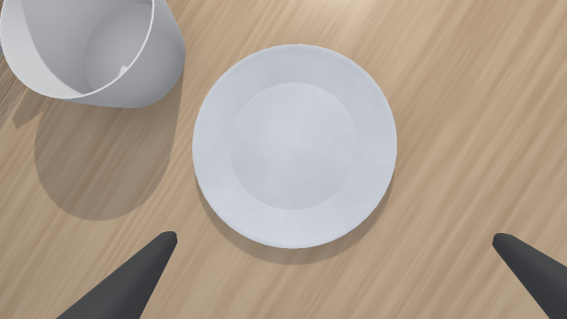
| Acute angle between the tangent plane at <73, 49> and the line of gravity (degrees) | 12 |
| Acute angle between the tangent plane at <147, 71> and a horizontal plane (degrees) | 82 |
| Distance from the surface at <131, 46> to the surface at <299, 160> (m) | 0.189 |
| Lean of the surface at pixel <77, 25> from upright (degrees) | 11 |
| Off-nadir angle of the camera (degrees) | 10 |
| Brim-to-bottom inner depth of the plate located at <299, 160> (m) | 0.010 |
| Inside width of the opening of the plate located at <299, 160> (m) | 0.166 |
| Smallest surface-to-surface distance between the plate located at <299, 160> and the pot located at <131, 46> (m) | 0.035 |
